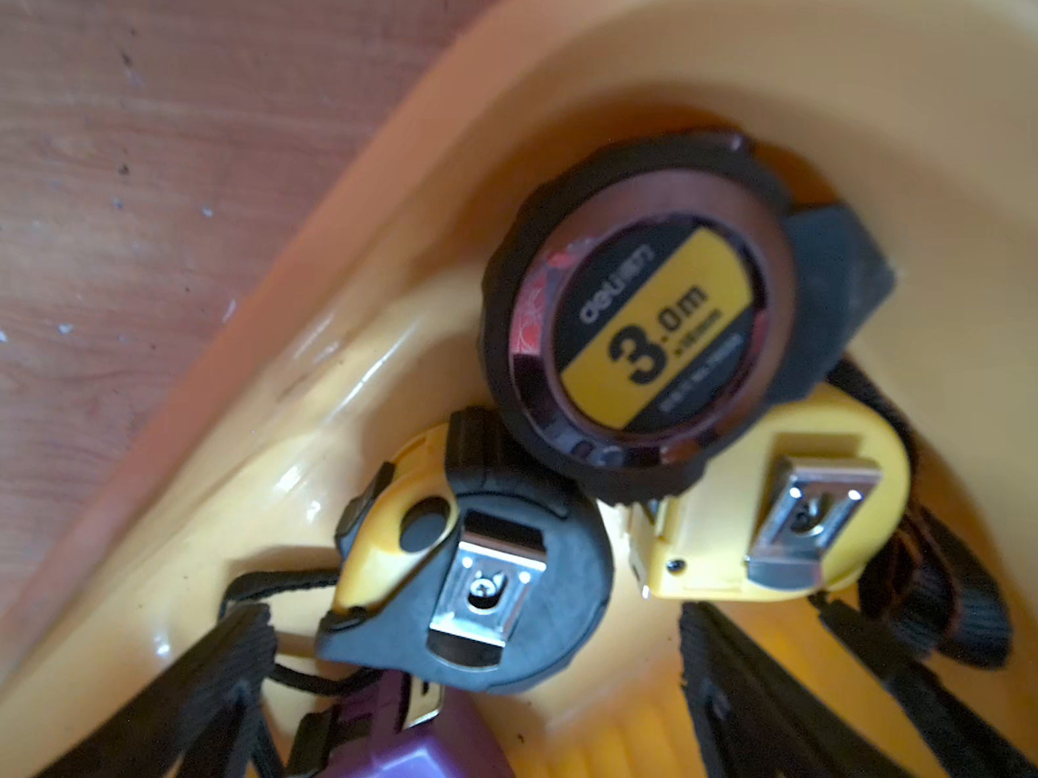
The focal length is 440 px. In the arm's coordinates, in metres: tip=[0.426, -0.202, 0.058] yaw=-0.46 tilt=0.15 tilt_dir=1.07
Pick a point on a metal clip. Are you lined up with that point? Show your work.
Metal clip: pixel (465, 571)
Spot straight below the gripper: (464, 620)
Error right in the image ≈ 0.000 m
Error up in the image ≈ 0.013 m
Image right, in the arm's axes = (cos(yaw), sin(yaw)) = (cos(-0.46), sin(-0.46)) = (0.896, -0.444)
Image up, in the arm's axes = (-sin(yaw), cos(yaw)) = (0.444, 0.896)
Move = error right * image right + error up * image up = 0.000 * (0.896, -0.444) + 0.013 * (0.444, 0.896) = (0.006, 0.012) m
Target = tip + move = (0.426, -0.202) + (0.006, 0.012) = (0.432, -0.190) m
Distance to move = sqrt(0.006^2 + 0.012^2) = 0.013 m
Lined up (within 0.02 m)? 0.013 < 0.02, so yes
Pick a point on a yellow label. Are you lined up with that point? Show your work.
Yellow label: pixel (648, 319)
Spot straight below the gripper: (464, 620)
Error right in the image ≈ 0.031 m
Error up in the image ≈ 0.063 m
Image right, in the arm's axes = (cos(yaw), sin(yaw)) = (cos(-0.46), sin(-0.46)) = (0.896, -0.444)
Image up, in the arm's axes = (-sin(yaw), cos(yaw)) = (0.444, 0.896)
Move = error right * image right + error up * image up = 0.031 * (0.896, -0.444) + 0.063 * (0.444, 0.896) = (0.056, 0.043) m
Target = tip + move = (0.426, -0.202) + (0.056, 0.043) = (0.482, -0.159) m
Distance to move = sqrt(0.056^2 + 0.043^2) = 0.071 m
Lined up (within 0.02 m)? 0.071 >= 0.02, so no
